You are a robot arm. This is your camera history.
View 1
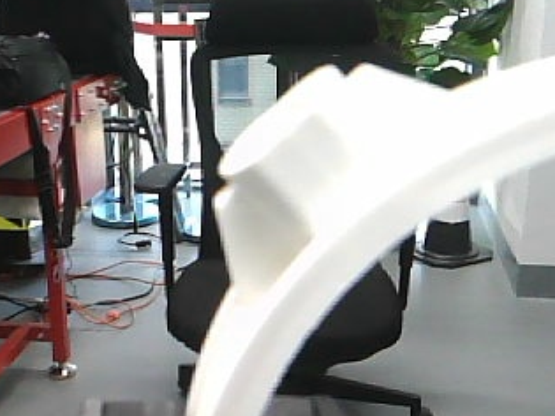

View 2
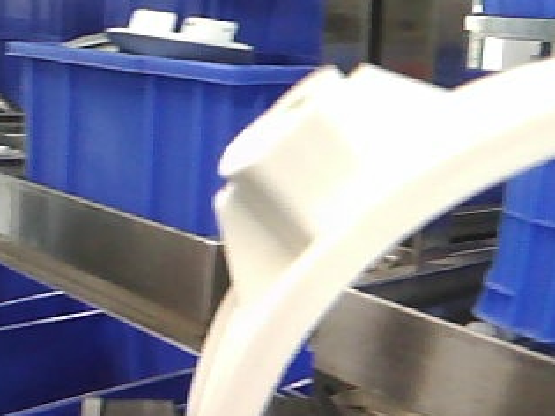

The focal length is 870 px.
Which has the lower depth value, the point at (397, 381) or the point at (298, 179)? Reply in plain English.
Should be the point at (298, 179).

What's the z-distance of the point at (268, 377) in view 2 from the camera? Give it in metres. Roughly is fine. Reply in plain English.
Its depth is about 0.1m.

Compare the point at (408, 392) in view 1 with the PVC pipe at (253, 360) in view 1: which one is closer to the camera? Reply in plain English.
The PVC pipe at (253, 360) in view 1, it seems.

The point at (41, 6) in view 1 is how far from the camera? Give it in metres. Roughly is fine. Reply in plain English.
Around 2.4m.

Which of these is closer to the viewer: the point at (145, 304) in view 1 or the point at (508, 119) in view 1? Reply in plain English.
It looks like the point at (508, 119) in view 1 is nearer.

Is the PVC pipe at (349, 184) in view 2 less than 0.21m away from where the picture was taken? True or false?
True.

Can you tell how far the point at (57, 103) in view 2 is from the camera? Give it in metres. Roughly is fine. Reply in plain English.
Close to 0.9m.

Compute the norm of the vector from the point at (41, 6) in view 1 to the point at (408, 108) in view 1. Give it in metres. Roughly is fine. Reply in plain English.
My estimate is 2.4m.

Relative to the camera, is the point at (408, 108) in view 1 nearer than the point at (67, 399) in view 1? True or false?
True.

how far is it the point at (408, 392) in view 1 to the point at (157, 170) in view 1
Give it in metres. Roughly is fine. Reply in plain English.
0.8m

